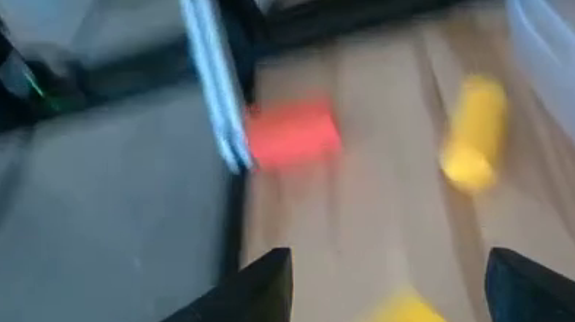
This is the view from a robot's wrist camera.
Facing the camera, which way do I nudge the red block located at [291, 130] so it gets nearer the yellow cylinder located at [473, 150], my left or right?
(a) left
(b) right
(a) left
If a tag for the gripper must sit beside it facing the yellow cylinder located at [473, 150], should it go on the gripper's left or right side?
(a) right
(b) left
(a) right
